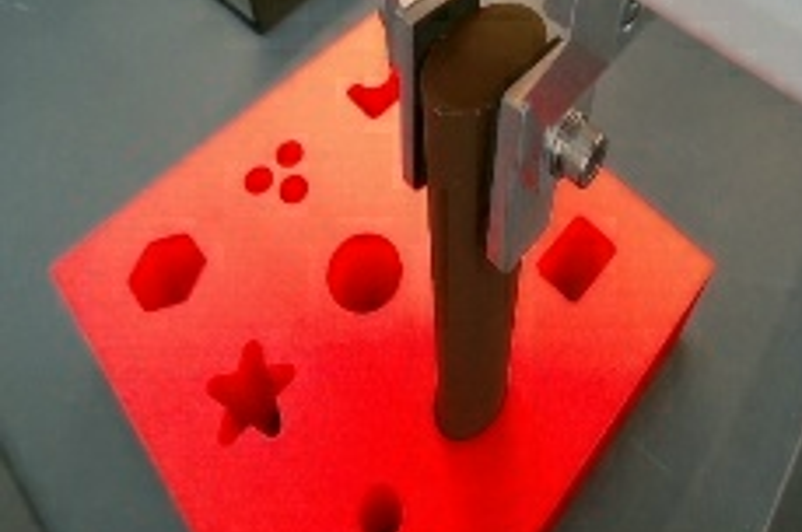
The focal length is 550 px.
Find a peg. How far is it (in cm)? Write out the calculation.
Location: (474, 278)
Edge pixels: (434, 422), (497, 4)
Size in the image = √((497 - 434)² + (422 - 4)²) = 423 px
Physical size ≈ 13.1 cm
Depth = focal length · physical size / size in the image = 550 · 13.1 / 423 = 17.0 cm
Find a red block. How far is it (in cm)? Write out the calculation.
Location: (211, 383)
Edge pixels: (113, 221), (553, 521)
Size in the image = √((553 - 113)² + (521 - 221)²) = 533 px
Physical size ≈ 23.8 cm
Depth = focal length · physical size / size in the image = 550 · 23.8 / 533 = 24.6 cm
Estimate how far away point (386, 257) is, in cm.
27.9
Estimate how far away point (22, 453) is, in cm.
27.7
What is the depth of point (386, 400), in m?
0.23
